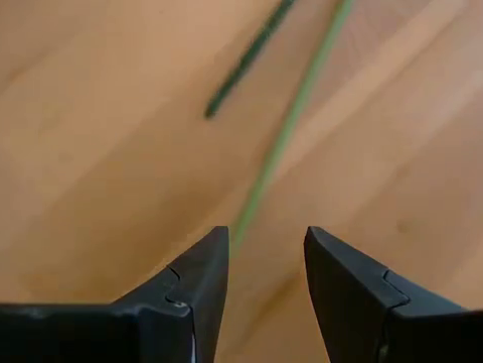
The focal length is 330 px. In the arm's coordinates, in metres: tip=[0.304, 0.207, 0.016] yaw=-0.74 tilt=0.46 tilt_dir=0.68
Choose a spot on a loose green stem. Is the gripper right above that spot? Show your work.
Loose green stem: at (288, 127)
Spot straight below the gripper: (257, 237)
Gap right in the image ≈ 0.013 m
Gap up in the image ≈ 0.048 m
Image right, in the arm's axes = (cos(yaw), sin(yaw)) = (cos(-0.74), sin(-0.74)) = (0.738, -0.674)
Image up, in the arm's axes = (-sin(yaw), cos(yaw)) = (0.674, 0.738)
Move = gap right × image right + gap up × image up = 0.013 × (0.738, -0.674) + 0.048 × (0.674, 0.738) = (0.042, 0.027) m
New position = tip + move = (0.304, 0.207) + (0.042, 0.027) = (0.346, 0.234) m
Length of the move = √(0.042² + 0.027²) = 0.050 m
Lined up (within 0.02 m)? 0.050 ≥ 0.02, so no
